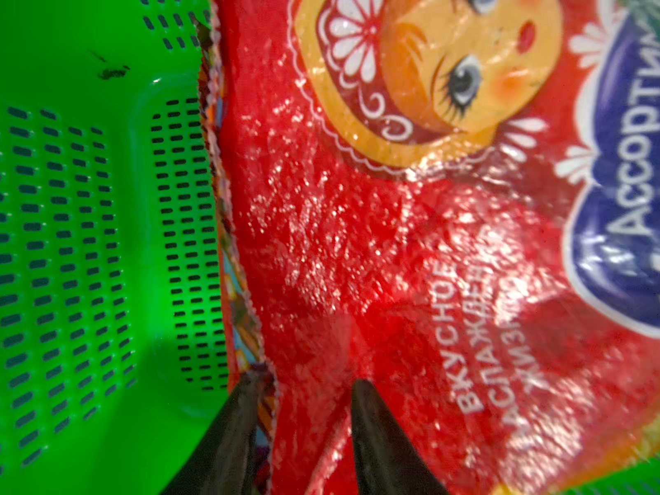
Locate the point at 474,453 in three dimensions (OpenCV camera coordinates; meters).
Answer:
(0.050, 0.068, 0.105)

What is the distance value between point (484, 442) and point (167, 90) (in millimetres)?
220

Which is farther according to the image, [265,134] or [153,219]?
[153,219]

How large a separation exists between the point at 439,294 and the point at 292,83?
0.09 metres

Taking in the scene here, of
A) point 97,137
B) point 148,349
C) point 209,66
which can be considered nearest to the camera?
point 209,66

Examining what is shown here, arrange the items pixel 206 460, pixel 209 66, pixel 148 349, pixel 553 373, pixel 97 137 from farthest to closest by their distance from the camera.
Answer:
1. pixel 148 349
2. pixel 97 137
3. pixel 553 373
4. pixel 209 66
5. pixel 206 460

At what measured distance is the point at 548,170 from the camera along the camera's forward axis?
0.303 feet

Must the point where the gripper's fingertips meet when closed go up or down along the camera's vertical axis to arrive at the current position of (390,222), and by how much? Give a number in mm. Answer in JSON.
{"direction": "up", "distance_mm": 56}

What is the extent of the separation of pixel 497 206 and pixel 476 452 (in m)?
0.08

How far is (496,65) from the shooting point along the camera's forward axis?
83 mm

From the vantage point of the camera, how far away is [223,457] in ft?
0.21

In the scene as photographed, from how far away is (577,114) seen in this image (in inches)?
3.43

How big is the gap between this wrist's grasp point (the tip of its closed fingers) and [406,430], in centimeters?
3.8

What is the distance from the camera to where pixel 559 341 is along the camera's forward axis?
10.6cm

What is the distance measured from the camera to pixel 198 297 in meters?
0.17

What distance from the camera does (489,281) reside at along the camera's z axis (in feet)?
0.34

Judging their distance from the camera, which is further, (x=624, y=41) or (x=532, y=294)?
(x=532, y=294)

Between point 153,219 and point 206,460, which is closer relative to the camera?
point 206,460

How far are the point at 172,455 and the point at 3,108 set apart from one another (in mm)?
170

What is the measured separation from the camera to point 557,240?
0.10 meters

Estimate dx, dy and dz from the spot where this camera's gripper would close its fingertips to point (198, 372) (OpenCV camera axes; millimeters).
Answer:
(-74, 25, 72)

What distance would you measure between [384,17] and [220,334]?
0.547ft

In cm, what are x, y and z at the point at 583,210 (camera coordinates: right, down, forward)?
(7.9, -1.1, 9.4)

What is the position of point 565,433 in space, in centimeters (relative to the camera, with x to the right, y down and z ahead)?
(8.1, 6.0, 10.5)

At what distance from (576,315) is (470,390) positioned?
0.04 meters

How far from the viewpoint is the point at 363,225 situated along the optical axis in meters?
0.10

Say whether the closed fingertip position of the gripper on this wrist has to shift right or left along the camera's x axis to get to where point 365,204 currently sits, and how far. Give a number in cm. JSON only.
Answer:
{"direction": "right", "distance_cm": 2.0}
